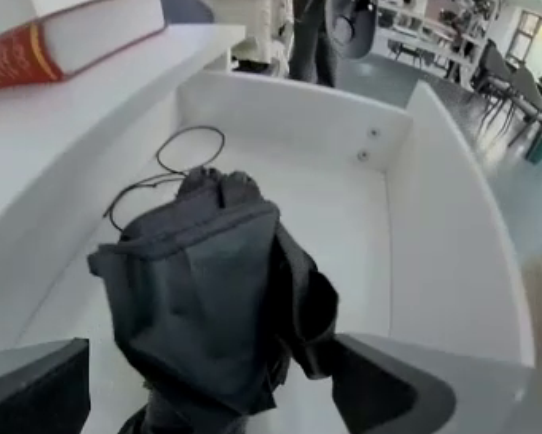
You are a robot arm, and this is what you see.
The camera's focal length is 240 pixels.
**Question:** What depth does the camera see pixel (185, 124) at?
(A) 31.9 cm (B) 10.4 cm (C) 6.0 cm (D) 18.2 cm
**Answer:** A

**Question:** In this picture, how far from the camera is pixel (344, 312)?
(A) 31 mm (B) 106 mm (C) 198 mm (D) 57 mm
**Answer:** C

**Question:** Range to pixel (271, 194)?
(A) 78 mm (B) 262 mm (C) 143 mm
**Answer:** B

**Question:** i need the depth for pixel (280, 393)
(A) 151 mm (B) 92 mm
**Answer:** A

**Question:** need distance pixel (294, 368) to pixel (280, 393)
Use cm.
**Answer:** 2.1 cm

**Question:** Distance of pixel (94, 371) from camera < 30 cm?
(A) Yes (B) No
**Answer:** A

